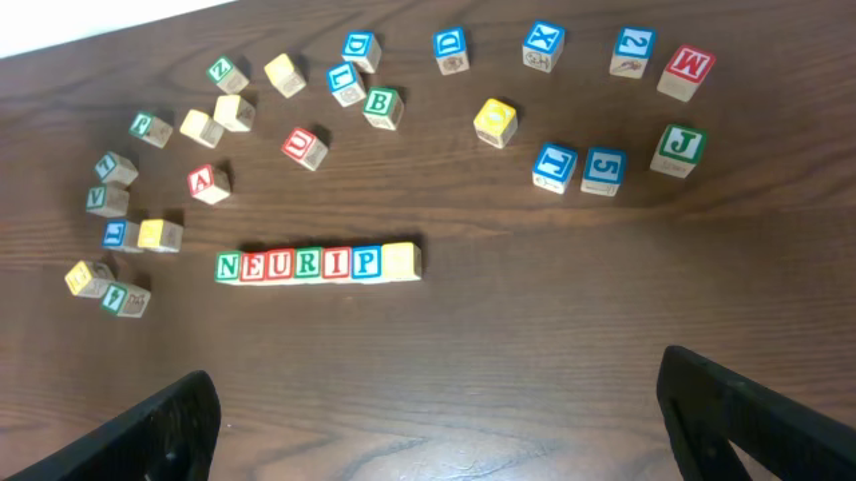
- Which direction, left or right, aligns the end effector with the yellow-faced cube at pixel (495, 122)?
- Right.
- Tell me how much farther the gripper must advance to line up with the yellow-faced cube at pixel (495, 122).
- 0.336 m.
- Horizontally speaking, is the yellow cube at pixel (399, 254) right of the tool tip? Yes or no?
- No.
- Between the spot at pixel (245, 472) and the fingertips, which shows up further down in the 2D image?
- The spot at pixel (245, 472).
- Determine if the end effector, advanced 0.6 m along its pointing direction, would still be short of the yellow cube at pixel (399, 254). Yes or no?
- No.
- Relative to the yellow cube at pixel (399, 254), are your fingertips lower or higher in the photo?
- Lower.
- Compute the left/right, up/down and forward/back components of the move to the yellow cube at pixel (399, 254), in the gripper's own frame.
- 0.024 m to the left / 0.105 m down / 0.280 m forward.
